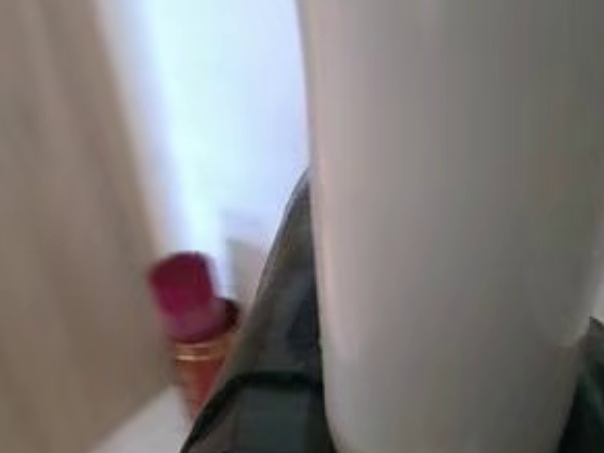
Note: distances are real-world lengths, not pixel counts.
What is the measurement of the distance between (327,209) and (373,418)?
17 millimetres

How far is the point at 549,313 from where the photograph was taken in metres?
0.06

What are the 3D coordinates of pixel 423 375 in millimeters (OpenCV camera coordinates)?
(9, 11, 61)

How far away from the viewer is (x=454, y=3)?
6.0cm

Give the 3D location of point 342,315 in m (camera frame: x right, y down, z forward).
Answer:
(0.003, 0.007, 0.063)

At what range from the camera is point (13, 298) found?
1.02 meters

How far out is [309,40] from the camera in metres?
0.07

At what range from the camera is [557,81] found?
0.06 metres

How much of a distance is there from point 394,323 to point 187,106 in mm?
960

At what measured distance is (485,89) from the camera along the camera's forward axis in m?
0.06

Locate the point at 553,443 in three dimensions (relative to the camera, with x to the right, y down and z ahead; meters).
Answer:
(0.021, 0.018, 0.068)

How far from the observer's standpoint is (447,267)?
0.188 feet

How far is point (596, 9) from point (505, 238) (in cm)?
1.8

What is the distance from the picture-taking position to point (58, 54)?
990 mm

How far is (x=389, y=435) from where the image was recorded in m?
0.07
